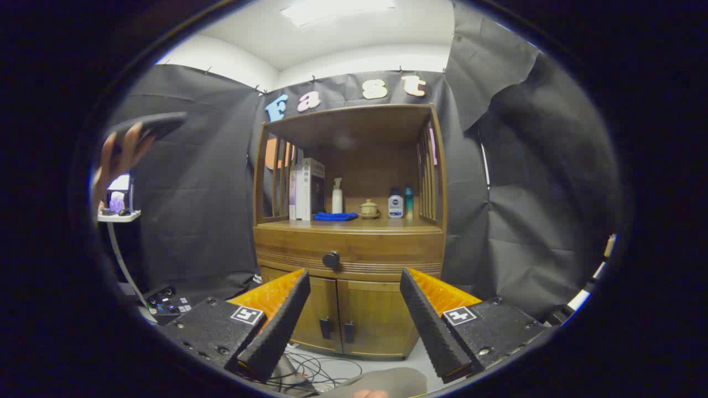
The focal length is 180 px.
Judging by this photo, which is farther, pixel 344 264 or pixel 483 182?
pixel 483 182

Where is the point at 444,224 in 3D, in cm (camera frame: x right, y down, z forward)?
(20.4, 6.4, 38.9)

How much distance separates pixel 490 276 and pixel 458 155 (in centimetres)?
82.1

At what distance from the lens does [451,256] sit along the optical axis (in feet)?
2.907

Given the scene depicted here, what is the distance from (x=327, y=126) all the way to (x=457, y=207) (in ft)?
2.660

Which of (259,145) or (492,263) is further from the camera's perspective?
(492,263)

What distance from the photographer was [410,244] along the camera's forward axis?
40.0cm

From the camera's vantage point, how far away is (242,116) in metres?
1.105

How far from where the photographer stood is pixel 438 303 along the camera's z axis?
8.2 cm

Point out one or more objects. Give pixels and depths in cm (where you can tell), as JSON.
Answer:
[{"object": "folded blue cloth", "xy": [336, 217], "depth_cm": 65.3}, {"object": "small ceramic pot", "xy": [369, 208], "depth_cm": 69.7}, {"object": "white pump bottle", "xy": [337, 195], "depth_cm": 74.6}, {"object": "small white side table", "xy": [119, 219]}, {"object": "dark round knob", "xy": [331, 259], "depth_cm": 39.6}]

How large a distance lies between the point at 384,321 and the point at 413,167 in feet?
2.256

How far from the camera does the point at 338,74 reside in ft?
3.789

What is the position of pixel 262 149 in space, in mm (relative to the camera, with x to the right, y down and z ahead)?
(-331, -204, 521)

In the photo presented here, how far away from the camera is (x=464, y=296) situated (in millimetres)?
82

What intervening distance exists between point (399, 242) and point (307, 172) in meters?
0.457

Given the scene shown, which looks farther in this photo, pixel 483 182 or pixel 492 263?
pixel 483 182

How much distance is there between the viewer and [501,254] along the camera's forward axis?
64.8 cm

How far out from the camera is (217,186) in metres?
0.964
